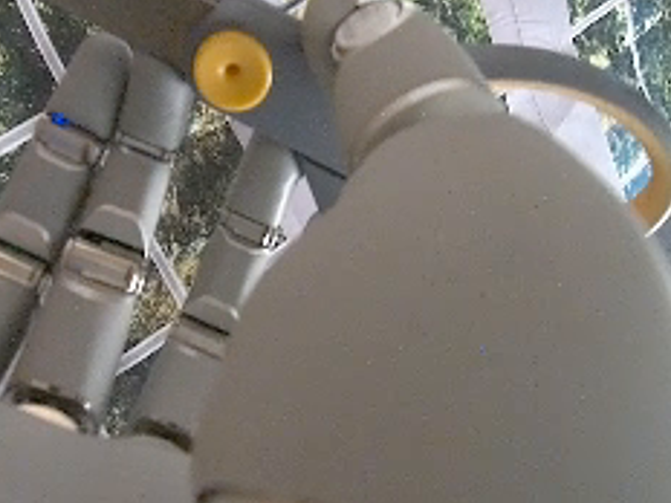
The spot at pixel (660,76) and the point seen at (183,18): distance? No need to be exact.
Answer:
About 101 centimetres
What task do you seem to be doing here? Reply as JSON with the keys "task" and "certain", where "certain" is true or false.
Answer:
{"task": "possibly reaching for or handling a dark grey object with a round yellow part", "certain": false}
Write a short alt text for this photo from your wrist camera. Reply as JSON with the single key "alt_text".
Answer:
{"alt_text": "A grey robotic hand seen from its wrist, beside a dark grey object with a round yellow part, with a green and brown patterned background crossed by pale lines."}
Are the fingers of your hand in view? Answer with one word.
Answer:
Yes
